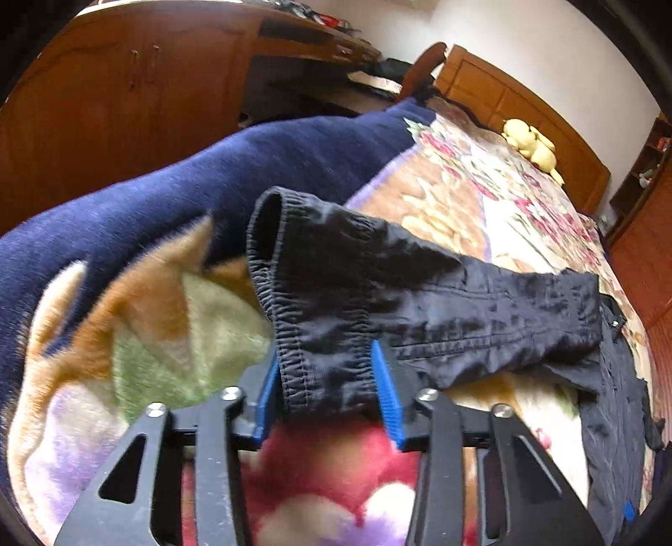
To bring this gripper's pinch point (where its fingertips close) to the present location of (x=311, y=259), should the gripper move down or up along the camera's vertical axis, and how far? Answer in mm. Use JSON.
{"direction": "up", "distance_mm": 44}

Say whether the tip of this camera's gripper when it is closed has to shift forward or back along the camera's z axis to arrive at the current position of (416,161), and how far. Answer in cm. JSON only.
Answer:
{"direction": "forward", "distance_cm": 16.1}

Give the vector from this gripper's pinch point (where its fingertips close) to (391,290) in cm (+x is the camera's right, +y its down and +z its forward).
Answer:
(3.3, -3.0, 0.3)

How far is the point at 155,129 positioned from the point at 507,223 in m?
0.773

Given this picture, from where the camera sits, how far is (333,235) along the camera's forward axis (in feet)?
0.357

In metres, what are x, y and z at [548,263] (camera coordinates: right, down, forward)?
(0.311, -0.026, 0.270)

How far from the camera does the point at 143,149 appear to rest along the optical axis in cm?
47.0

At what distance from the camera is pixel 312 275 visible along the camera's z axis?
10.8cm

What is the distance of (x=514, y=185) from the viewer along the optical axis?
0.526 m

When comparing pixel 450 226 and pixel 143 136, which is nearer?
pixel 450 226

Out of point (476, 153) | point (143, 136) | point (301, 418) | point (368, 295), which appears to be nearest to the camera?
point (301, 418)

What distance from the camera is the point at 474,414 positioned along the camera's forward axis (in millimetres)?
66

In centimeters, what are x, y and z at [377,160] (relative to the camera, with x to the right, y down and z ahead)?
(4.8, -12.2, 23.8)

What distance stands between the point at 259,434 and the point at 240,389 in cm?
1.7

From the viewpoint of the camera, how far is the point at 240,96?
62.3cm

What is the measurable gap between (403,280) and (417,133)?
422 millimetres

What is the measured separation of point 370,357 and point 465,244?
0.507 feet

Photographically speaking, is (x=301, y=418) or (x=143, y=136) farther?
(x=143, y=136)

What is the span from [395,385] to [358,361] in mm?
27

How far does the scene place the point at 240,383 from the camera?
0.255ft

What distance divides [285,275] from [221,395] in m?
0.051

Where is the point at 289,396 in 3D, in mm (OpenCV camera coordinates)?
(-15, 42, 87)

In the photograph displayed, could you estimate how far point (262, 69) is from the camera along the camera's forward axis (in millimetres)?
702

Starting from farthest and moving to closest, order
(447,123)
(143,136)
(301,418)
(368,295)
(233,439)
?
(447,123), (143,136), (368,295), (301,418), (233,439)

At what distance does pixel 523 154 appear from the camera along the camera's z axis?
970 mm

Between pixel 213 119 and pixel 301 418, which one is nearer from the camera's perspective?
pixel 301 418

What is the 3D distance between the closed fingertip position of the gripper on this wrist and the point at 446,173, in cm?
31.4
